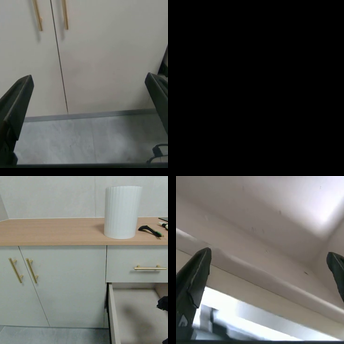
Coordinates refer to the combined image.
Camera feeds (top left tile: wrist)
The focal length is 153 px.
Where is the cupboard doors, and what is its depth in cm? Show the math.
Pixel: (107, 55)
Endpoints: (60, 56), (162, 56)
Size in the image = 162 - 60 = 102 px
Physical size ≈ 38.8 cm
Distance from the camera = focal length × physical size / size in the image = 153 × 38.8 / 102 = 58.2 cm
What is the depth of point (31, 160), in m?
0.707
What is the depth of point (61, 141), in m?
0.771
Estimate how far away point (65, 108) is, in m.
0.730
